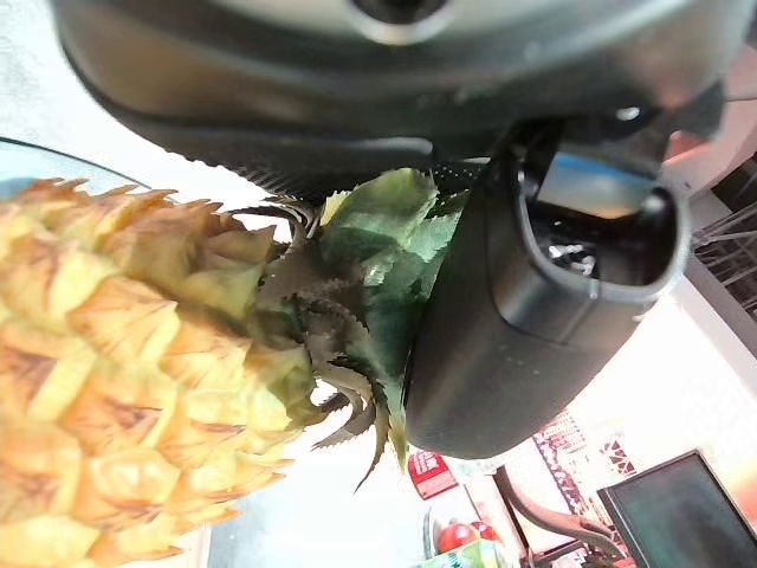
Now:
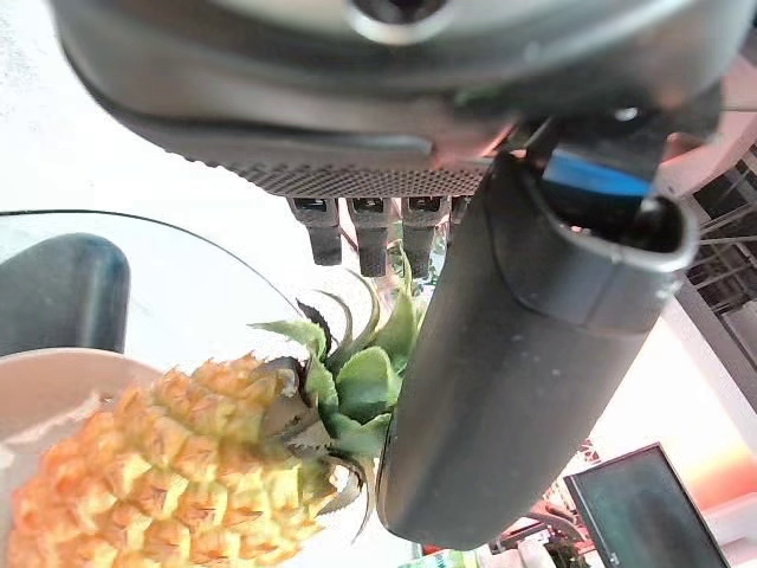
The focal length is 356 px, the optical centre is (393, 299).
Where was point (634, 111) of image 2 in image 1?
on the gripper
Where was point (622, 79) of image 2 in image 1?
on the gripper
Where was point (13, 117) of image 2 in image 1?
out of view
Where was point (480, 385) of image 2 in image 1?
on the gripper
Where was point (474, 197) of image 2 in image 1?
on the gripper
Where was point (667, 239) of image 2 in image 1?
on the gripper
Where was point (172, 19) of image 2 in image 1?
on the gripper
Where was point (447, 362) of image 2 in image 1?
on the gripper
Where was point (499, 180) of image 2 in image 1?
on the gripper
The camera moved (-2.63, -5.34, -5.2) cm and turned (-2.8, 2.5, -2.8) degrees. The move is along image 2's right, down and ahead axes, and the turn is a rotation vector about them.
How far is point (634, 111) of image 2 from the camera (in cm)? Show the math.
In image 1: it moves with the camera, so can't triangulate
Depth by eye ≈ 5.0 cm
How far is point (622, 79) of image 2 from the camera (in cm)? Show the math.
In image 1: it moves with the camera, so can't triangulate
Depth by eye ≈ 4.5 cm
